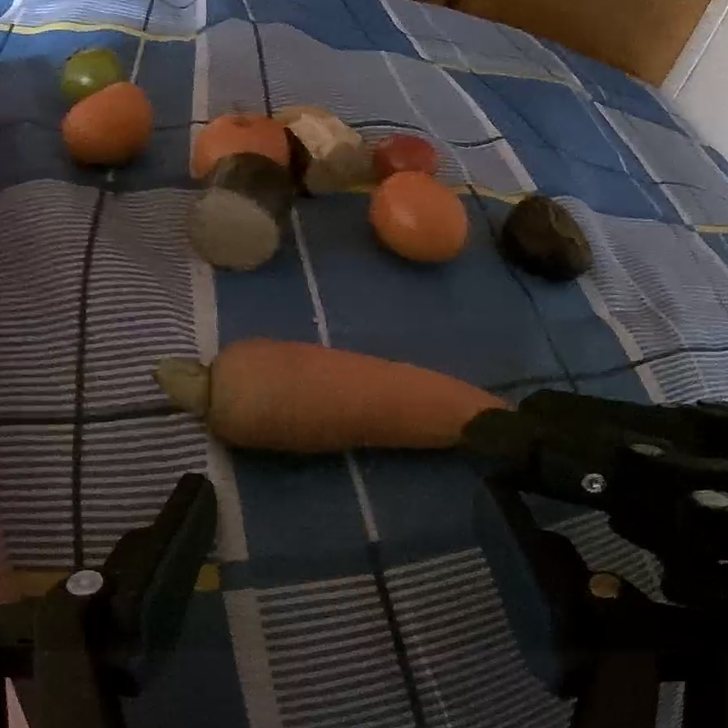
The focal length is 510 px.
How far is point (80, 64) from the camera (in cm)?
19.5
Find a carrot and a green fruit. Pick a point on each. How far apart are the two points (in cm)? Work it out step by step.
Carrot: at (266, 393), depth ≈ 12.2 cm
Green fruit: at (88, 71), depth ≈ 19.7 cm
Offset across the image ≈ 18.2 cm
Depth offset = 19.7 − 12.2 = 7.5 cm
Straight-line distance = √(offset across the image² + depth offset²) = √(18.2² + 7.5²) = 19.7 cm
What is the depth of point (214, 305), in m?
0.16
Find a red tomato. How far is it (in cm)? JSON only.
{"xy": [398, 153], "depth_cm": 21.4}
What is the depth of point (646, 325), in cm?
21.3
